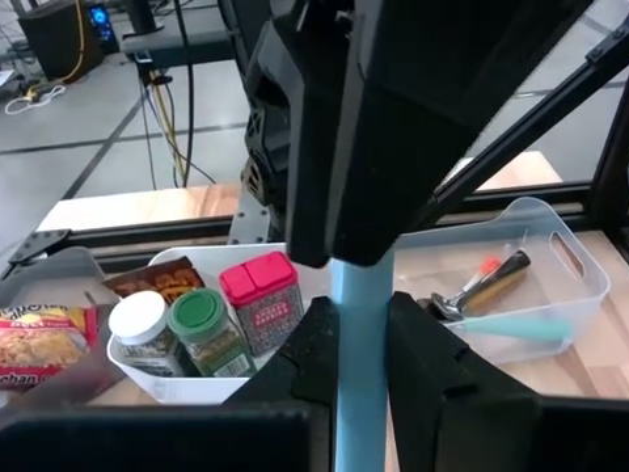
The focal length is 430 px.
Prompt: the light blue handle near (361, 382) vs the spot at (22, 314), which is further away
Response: spot at (22, 314)

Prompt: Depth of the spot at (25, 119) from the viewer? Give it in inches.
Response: 132.6

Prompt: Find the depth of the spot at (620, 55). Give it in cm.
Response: 36.7

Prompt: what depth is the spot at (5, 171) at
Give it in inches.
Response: 108.1

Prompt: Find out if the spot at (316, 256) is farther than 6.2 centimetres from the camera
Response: Yes

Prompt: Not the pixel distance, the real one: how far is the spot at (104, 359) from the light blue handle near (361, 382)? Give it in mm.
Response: 371

